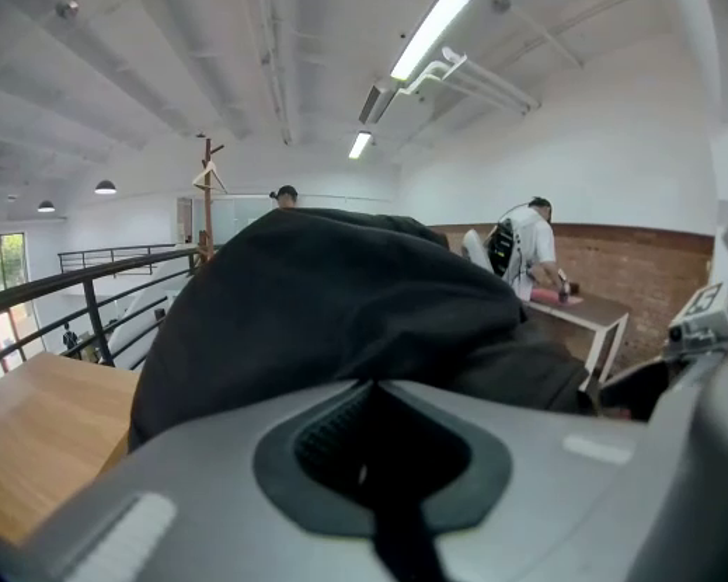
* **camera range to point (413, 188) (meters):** 4.67
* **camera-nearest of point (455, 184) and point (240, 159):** point (455, 184)
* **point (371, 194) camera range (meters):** 5.23
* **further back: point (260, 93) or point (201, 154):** point (201, 154)
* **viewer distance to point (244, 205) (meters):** 4.82
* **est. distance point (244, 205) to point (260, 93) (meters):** 2.89
